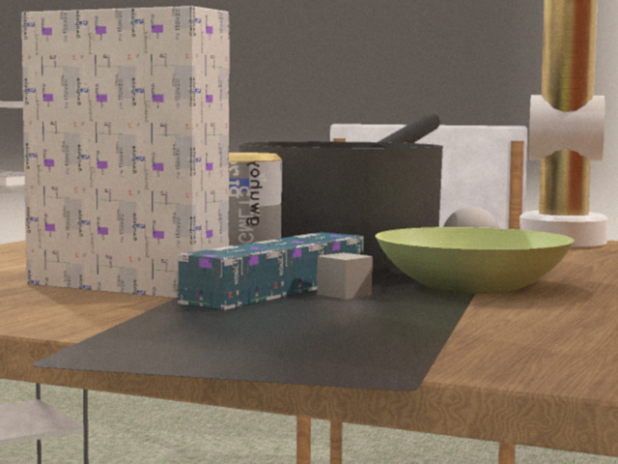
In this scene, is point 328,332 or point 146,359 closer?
point 146,359

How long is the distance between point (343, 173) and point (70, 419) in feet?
5.641

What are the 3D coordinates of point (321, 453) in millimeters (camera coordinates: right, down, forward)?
(31, 570, 2993)

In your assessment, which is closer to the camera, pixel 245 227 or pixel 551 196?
pixel 245 227

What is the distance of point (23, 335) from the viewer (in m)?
0.769

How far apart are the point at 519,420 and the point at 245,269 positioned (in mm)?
312

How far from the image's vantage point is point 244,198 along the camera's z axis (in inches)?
38.67

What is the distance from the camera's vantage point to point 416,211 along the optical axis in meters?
1.080

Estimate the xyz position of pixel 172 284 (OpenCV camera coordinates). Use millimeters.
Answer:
(-108, 42, 920)

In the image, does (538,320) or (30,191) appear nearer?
(538,320)

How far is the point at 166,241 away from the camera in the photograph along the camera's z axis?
91.9 centimetres

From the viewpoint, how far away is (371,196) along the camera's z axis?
1053 mm

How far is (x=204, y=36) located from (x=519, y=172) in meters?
1.626

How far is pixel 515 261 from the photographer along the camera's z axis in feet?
3.021

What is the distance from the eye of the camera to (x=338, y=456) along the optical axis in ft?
8.482

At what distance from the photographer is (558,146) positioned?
126.8 centimetres

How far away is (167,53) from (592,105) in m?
0.549
